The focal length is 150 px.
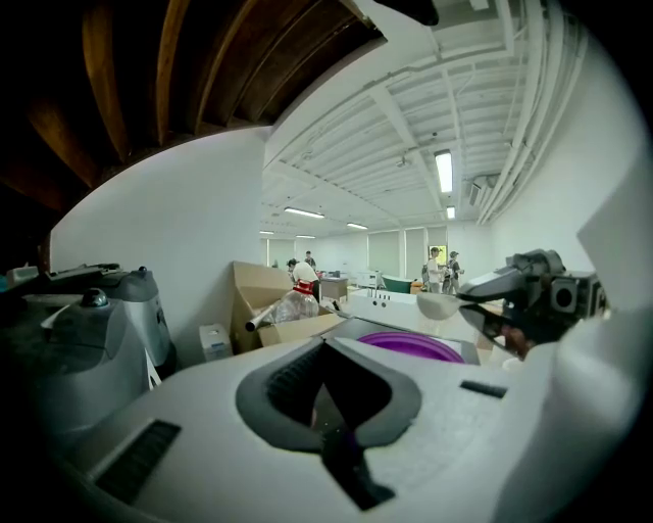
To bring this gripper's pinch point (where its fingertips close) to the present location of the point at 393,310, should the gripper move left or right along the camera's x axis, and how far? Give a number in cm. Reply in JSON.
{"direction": "right", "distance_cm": 133.4}

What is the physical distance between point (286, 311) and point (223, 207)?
0.958 meters

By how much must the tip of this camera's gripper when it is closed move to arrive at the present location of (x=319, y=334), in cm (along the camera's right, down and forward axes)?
(-2.6, 22.2, 43.9)

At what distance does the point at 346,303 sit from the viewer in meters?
3.961

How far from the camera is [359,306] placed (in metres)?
3.310

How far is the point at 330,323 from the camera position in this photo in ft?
2.774

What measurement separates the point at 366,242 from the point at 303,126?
4.600m

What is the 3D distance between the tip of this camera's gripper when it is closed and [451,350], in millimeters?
194

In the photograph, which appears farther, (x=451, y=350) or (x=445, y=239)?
(x=445, y=239)

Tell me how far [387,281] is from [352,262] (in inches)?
57.52

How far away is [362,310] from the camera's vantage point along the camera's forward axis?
3.255 metres

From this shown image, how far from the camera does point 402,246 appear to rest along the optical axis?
15.989ft

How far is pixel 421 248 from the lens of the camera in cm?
465.5

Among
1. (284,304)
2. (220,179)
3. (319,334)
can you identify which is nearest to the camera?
(319,334)

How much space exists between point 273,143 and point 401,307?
321.4 centimetres

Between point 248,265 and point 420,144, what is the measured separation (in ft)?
7.935

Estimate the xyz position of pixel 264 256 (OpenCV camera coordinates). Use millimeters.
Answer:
(-2431, -202, 5982)

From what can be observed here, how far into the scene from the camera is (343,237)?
570.2 centimetres

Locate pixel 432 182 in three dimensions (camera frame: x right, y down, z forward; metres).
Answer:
(1.753, -1.301, 2.045)

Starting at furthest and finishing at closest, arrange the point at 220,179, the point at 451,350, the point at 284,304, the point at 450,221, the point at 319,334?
the point at 450,221 > the point at 220,179 > the point at 284,304 > the point at 319,334 > the point at 451,350

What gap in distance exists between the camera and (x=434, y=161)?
173.9 cm

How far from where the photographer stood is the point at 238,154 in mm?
1087

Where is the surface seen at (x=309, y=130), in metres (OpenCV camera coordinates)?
(-0.142, -1.243, 1.184)

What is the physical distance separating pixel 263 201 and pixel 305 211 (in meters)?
1.085

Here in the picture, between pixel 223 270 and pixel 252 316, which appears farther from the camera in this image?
pixel 223 270

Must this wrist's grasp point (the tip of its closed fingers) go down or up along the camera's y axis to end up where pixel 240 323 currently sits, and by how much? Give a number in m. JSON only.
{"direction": "down", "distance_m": 0.314}

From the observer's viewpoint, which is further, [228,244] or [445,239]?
[445,239]
